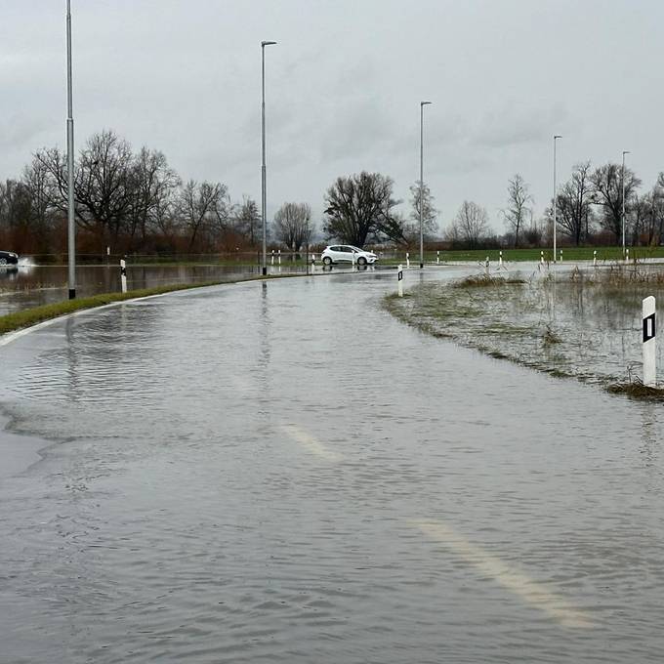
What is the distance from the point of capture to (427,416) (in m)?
11.1

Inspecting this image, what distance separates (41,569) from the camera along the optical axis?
5.74 m

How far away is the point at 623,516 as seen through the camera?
6.88m

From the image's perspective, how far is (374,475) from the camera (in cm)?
816

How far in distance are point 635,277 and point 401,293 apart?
9.31 m

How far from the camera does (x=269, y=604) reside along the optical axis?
17.0 feet

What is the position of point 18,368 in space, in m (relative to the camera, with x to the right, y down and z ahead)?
(-4.24, 0.50, 15.56)

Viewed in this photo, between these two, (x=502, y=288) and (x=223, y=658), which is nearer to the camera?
(x=223, y=658)

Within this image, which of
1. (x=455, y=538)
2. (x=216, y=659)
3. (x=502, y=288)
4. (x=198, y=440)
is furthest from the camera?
(x=502, y=288)

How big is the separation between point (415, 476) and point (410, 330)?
14.3 metres

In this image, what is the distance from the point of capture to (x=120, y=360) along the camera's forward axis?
16.5m

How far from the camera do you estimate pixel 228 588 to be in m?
5.41

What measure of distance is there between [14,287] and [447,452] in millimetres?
39726

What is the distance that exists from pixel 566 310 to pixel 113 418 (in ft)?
65.7

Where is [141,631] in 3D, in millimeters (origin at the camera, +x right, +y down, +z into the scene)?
(-799, 1253, 4820)

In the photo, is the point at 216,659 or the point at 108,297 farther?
the point at 108,297

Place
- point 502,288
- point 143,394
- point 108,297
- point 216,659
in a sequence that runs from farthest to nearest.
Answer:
point 502,288
point 108,297
point 143,394
point 216,659

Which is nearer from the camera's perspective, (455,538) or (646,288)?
(455,538)

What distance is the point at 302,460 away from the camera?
8.75 metres

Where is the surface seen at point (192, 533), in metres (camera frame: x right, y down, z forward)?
(-0.78, 1.13, 6.46)

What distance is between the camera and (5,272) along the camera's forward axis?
7388cm

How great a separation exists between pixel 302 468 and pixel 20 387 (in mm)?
6092

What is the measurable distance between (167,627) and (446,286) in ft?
135
